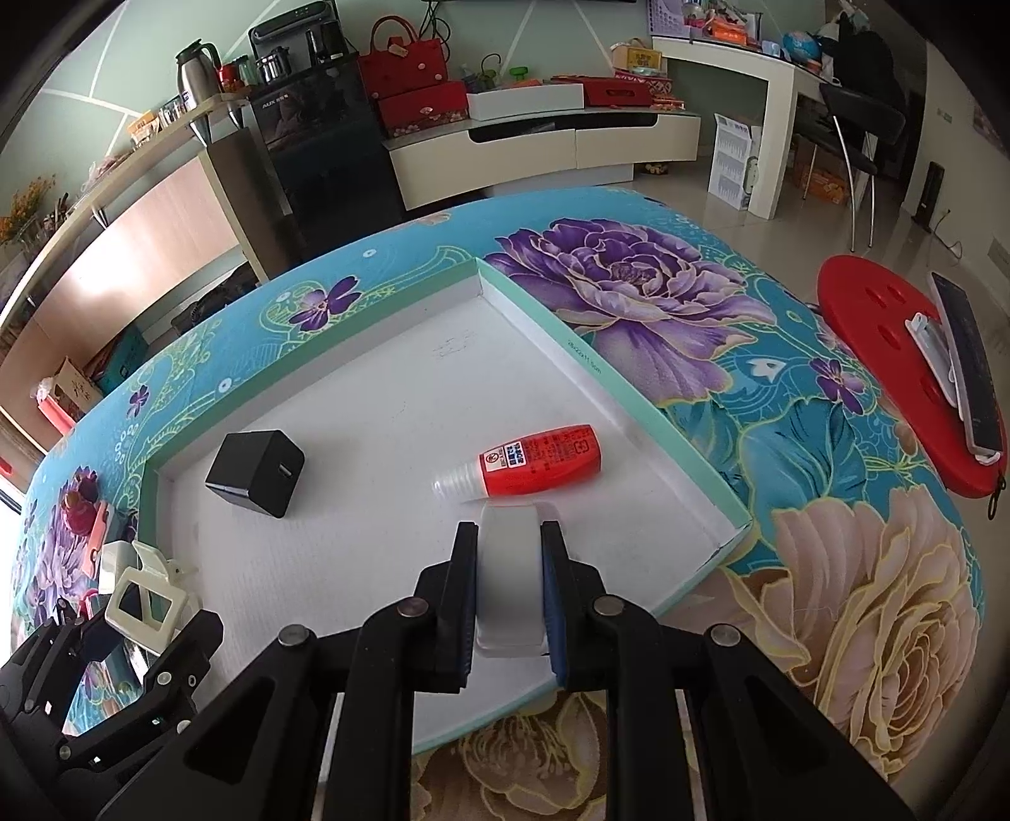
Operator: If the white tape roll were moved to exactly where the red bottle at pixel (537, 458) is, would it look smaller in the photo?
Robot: yes
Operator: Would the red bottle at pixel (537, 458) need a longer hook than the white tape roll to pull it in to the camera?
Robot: yes
